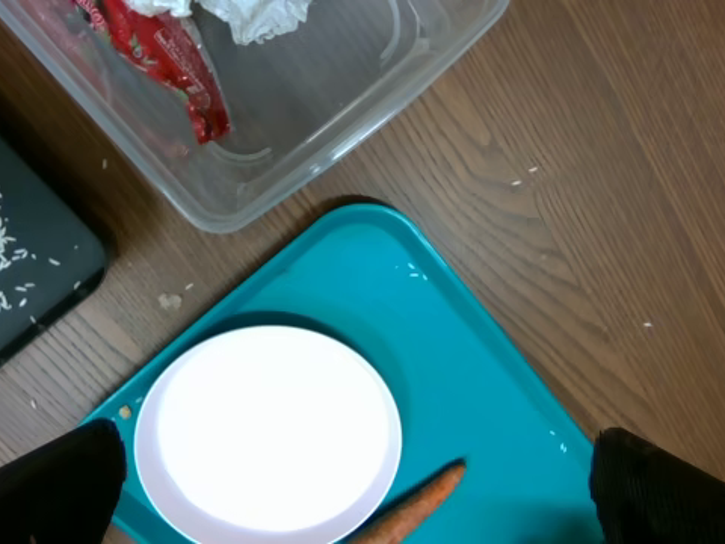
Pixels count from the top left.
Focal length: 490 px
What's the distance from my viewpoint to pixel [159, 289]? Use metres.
Roughly 0.332 m.
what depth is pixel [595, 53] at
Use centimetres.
Roughly 33.6 cm from the viewpoint.
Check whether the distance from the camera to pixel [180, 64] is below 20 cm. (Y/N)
N
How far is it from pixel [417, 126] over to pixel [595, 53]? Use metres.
Roughly 0.134 m in a straight line.
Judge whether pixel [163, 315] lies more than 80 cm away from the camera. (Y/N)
N
